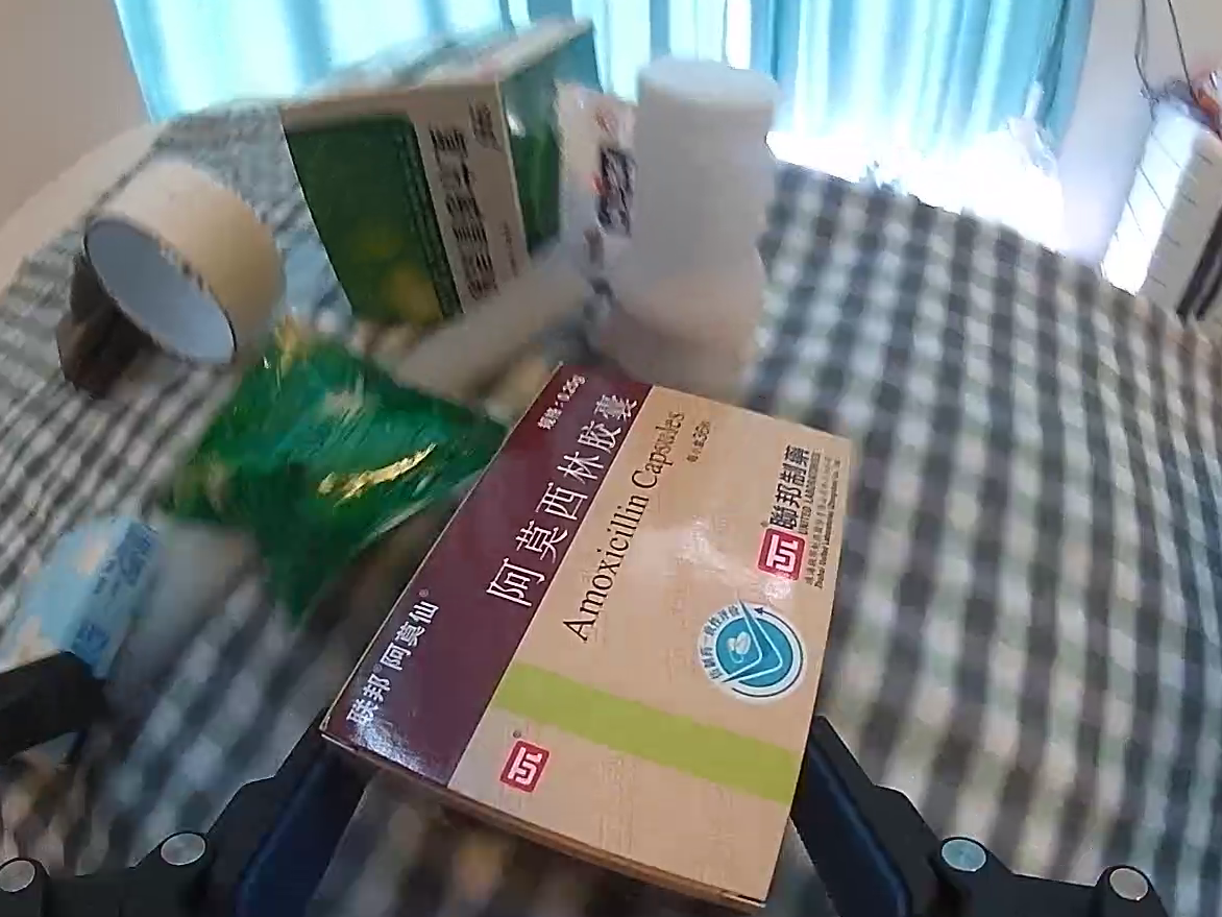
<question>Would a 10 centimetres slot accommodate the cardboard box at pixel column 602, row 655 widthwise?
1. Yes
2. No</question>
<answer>1. Yes</answer>
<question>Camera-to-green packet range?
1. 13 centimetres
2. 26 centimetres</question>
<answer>1. 13 centimetres</answer>
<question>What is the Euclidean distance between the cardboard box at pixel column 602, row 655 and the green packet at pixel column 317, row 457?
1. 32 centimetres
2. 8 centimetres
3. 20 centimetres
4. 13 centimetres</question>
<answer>2. 8 centimetres</answer>
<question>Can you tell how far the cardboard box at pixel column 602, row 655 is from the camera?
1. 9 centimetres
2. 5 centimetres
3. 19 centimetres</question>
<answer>1. 9 centimetres</answer>
